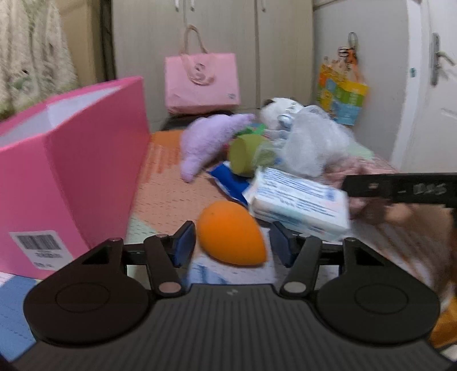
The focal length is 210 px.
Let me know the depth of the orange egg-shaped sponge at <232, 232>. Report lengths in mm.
I'd estimate 123 millimeters.

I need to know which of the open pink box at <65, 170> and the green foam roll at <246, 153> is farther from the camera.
The green foam roll is the more distant one.

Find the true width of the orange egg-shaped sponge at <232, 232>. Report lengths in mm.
It's about 42 millimeters across.

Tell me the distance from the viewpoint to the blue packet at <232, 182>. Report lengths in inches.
Roughly 7.8 inches from the viewpoint.

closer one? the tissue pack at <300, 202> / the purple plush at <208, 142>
Looks like the tissue pack.

